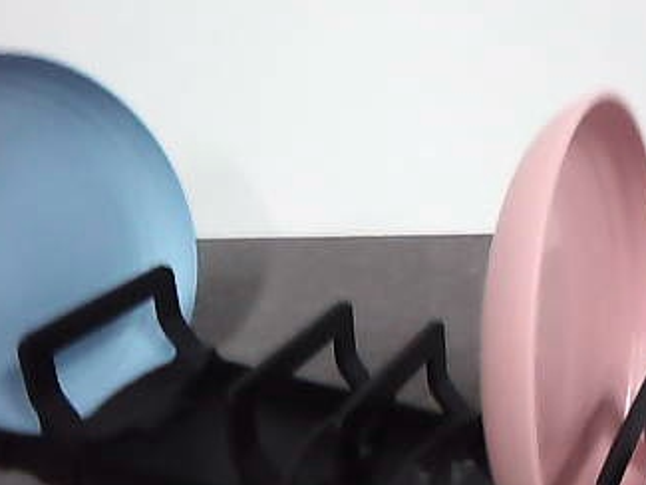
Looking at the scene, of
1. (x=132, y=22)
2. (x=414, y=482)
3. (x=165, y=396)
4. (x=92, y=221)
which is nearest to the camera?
(x=414, y=482)

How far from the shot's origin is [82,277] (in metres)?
0.53

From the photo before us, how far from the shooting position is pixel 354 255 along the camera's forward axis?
0.73 m

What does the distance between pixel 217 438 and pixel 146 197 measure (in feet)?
0.53

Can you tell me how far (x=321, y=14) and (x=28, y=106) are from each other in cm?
28.1

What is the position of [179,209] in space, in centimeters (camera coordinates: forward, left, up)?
(56.4, 8.6, 2.0)

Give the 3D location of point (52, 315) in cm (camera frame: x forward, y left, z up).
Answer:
(50.9, 14.5, -4.0)

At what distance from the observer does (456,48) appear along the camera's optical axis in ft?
2.37

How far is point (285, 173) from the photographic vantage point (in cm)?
76.5

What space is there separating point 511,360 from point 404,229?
504mm

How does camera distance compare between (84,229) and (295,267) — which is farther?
(295,267)

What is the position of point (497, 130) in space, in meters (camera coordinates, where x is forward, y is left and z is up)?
(0.741, -0.145, 0.094)

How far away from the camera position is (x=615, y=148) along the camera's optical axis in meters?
0.38

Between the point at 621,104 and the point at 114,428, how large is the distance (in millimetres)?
298

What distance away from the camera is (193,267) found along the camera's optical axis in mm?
562

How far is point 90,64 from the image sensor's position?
74.7 centimetres

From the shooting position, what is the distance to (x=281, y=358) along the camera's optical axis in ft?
1.38

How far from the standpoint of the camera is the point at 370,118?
745 millimetres

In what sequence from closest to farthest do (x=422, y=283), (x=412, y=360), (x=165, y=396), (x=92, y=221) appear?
(x=412, y=360) → (x=165, y=396) → (x=92, y=221) → (x=422, y=283)

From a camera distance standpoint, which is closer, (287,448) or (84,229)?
(287,448)

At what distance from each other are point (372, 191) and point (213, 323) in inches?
8.10

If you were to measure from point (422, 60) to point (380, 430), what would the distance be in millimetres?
362

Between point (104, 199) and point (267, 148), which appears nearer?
point (104, 199)
